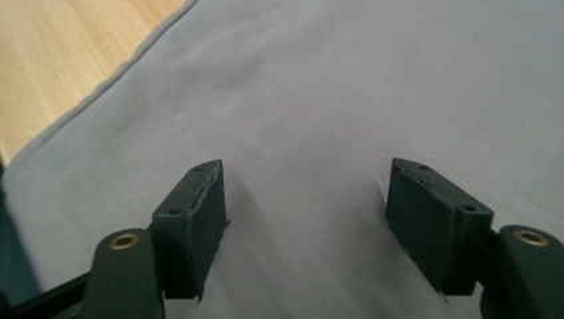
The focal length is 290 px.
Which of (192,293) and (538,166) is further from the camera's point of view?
(538,166)

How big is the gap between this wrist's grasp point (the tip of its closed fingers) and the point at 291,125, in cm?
2.8

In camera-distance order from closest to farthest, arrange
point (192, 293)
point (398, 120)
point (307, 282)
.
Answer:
point (192, 293)
point (307, 282)
point (398, 120)

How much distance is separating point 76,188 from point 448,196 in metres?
0.135

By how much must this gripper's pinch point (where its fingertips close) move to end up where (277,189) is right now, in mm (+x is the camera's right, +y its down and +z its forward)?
(-11, 6, 7)

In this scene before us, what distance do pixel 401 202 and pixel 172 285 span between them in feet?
0.221

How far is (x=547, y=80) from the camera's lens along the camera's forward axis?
140mm

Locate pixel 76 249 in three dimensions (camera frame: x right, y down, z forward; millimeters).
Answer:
(-73, 32, 102)

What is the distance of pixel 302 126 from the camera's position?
13.0 cm

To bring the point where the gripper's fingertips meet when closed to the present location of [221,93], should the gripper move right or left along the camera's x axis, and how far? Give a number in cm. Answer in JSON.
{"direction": "left", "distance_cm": 3.7}

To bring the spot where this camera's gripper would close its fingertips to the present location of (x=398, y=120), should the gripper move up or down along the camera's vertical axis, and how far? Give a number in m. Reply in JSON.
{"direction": "up", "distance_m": 0.024}

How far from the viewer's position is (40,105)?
132mm

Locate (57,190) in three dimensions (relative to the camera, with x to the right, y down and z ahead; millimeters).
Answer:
(-92, 13, 119)

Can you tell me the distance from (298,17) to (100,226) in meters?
0.138

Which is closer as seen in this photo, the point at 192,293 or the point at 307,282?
the point at 192,293

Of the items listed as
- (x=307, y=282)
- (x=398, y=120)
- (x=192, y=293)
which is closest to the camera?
(x=192, y=293)

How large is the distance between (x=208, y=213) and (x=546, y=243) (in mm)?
77

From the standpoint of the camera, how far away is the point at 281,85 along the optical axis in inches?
5.46

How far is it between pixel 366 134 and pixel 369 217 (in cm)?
4.5

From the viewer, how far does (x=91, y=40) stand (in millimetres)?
149

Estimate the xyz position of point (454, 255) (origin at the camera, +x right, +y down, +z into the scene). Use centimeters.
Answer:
(4.0, 2.3, 6.7)

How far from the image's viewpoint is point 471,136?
129mm

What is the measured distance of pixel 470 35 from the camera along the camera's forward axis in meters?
0.153

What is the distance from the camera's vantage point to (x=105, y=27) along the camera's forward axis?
0.154 m

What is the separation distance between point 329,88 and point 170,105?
7.5 cm

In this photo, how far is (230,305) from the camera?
0.331 feet

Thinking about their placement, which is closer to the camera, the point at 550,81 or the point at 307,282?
the point at 307,282
